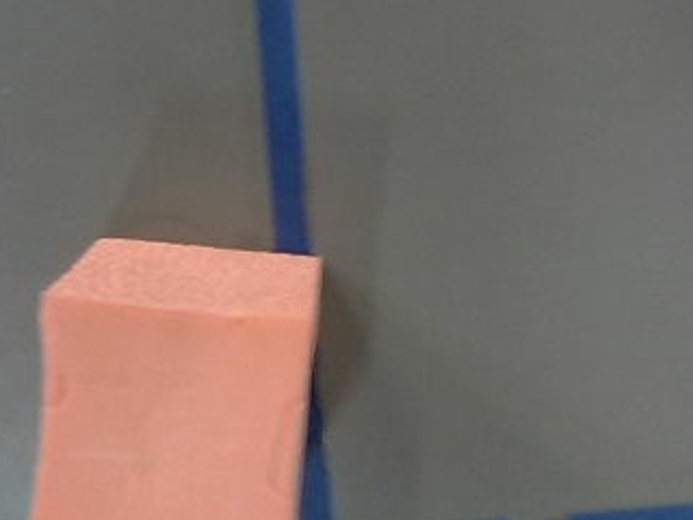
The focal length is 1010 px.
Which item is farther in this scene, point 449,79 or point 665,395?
point 665,395

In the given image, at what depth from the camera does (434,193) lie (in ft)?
0.87

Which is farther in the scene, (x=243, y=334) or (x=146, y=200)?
(x=146, y=200)

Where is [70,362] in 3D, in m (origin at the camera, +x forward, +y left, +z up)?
(0.214, 0.059, -0.022)

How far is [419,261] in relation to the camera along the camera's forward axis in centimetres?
27.0

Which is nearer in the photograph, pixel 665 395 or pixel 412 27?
pixel 412 27

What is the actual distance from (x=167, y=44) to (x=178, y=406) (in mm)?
95

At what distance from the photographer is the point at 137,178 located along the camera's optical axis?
26.3 cm

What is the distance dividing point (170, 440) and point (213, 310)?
0.03 m

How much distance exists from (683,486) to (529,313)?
6.7 centimetres

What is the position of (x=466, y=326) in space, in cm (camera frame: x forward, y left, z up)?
(27.5, -3.2, -1.8)

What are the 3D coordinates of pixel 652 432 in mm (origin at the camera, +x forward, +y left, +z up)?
(284, -84, -47)

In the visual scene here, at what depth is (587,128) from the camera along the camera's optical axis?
26.3 centimetres

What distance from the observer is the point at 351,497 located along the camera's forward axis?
286 mm

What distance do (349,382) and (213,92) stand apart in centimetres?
8.7

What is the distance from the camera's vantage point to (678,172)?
0.27m

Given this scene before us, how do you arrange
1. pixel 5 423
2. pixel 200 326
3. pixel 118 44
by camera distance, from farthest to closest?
pixel 5 423, pixel 118 44, pixel 200 326

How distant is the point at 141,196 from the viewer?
0.865 feet

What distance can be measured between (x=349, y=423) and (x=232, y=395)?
0.229ft

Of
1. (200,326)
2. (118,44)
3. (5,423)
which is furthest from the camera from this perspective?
(5,423)

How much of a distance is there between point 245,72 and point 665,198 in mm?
115

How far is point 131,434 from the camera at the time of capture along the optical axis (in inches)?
8.60

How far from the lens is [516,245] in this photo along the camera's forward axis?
27.0 centimetres
